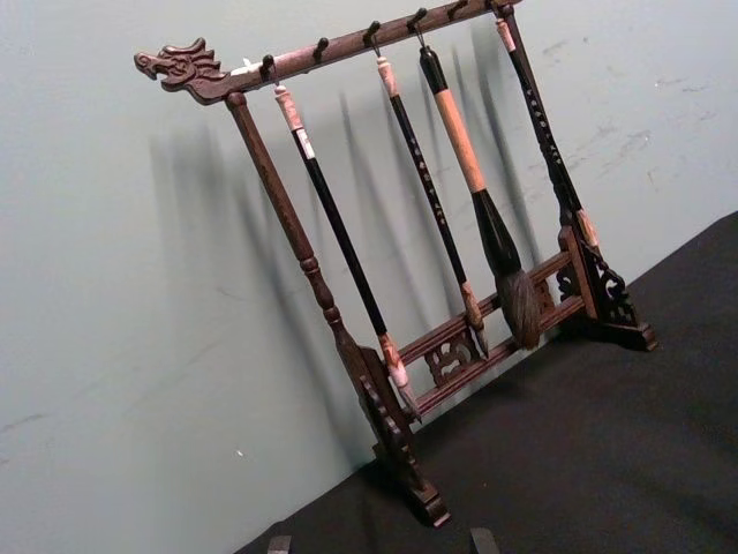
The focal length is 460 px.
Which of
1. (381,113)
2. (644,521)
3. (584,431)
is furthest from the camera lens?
(381,113)

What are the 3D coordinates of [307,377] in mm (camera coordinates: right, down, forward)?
(-61, 103, 433)

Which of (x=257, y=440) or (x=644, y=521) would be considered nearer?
(x=644, y=521)

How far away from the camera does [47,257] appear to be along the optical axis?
371mm

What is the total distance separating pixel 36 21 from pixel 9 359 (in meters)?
0.277

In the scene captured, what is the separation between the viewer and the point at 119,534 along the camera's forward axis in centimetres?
38.2

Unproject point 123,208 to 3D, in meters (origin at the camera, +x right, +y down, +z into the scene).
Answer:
(-0.212, -0.053, 0.388)

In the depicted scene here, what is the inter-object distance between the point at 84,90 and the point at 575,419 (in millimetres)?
494

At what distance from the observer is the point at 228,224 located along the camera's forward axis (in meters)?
0.417

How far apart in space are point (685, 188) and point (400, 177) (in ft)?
1.274

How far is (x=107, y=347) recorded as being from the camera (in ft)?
1.261

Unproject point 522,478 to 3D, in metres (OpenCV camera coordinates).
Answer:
(0.115, 0.158, 0.342)

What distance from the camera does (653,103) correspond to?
0.555 metres

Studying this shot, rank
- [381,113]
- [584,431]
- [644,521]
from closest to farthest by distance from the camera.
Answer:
[644,521], [584,431], [381,113]

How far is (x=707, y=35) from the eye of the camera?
1.907 ft

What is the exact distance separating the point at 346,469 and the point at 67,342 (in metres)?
0.273

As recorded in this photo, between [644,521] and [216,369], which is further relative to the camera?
[216,369]

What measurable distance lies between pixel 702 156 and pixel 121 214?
0.682 meters

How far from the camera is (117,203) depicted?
15.23 inches

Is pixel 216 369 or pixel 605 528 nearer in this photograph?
pixel 605 528

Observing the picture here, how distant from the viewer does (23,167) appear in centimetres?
36.6

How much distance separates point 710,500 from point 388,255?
306 mm

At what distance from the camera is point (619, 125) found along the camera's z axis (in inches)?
21.19
